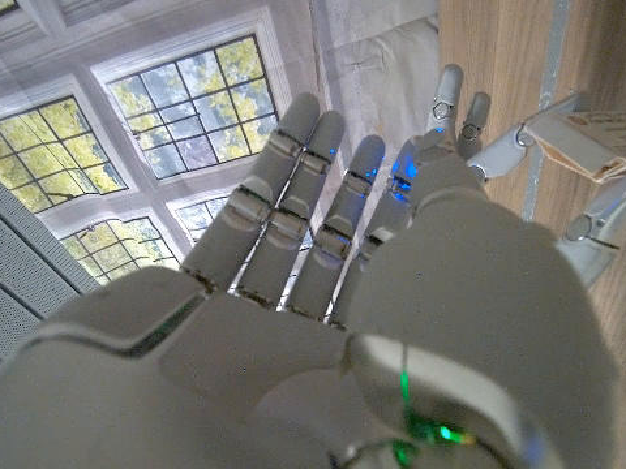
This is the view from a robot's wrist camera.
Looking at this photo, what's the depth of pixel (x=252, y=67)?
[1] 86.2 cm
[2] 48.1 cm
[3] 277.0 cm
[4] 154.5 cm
2
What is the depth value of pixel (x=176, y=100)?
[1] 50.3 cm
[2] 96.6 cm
1
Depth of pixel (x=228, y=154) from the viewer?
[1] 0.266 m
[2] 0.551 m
2
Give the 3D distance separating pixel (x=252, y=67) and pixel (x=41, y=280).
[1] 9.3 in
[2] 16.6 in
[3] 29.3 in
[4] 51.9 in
4
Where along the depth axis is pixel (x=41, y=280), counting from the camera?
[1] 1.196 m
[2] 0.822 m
1
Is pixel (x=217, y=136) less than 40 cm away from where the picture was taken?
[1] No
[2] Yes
1
